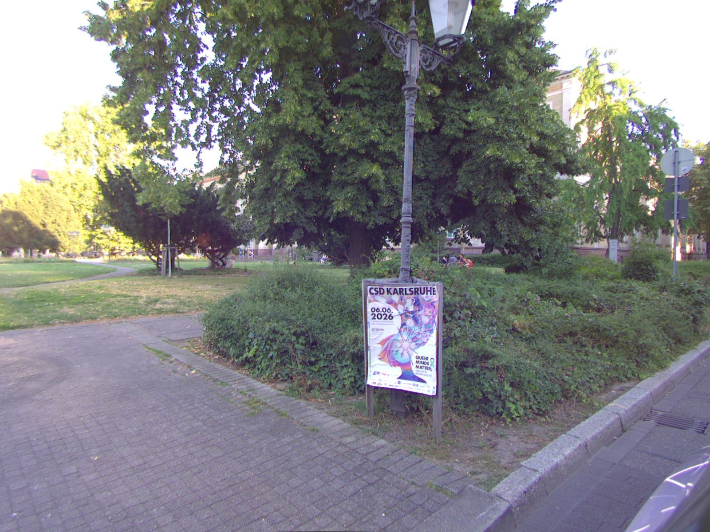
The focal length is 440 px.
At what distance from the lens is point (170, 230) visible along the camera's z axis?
20.7 m

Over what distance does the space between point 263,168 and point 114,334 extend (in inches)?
235

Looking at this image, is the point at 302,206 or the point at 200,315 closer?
the point at 200,315

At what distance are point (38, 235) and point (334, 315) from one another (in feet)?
280

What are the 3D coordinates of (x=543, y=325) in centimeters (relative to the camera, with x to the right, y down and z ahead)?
(272, 83, 660)

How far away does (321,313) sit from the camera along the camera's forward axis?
5417mm

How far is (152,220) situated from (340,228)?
9270 millimetres

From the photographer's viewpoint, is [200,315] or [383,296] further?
[200,315]

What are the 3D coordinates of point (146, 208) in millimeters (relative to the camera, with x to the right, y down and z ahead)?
(-9461, -2505, 19350)

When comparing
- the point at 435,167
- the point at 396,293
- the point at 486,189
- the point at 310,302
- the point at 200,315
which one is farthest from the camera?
the point at 435,167

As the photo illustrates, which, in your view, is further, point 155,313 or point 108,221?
point 108,221

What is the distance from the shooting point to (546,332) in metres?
6.23

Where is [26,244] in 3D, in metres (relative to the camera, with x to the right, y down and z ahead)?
(-56.77, -3.49, 72.58)

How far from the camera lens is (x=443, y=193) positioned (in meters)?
11.9

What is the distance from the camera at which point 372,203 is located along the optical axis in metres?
11.2

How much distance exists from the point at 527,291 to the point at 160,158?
10.7 meters

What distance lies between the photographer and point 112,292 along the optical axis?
38.1 feet

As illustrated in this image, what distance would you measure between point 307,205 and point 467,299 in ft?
22.5

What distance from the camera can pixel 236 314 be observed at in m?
5.54

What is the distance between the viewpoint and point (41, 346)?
20.7 ft

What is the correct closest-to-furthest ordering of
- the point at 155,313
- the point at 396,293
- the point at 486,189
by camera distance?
the point at 396,293
the point at 155,313
the point at 486,189

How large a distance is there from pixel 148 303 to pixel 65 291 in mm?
3680

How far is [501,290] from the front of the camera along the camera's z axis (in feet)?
28.7
